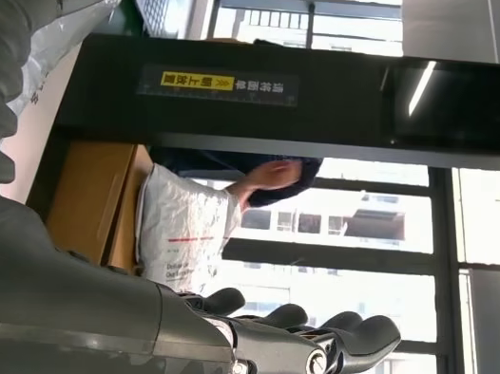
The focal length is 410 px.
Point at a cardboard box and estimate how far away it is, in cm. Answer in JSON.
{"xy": [107, 168], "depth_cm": 54.7}
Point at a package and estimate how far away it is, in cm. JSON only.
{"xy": [188, 212], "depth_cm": 61.0}
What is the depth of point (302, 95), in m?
0.548
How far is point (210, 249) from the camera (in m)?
0.689
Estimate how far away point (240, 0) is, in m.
4.212
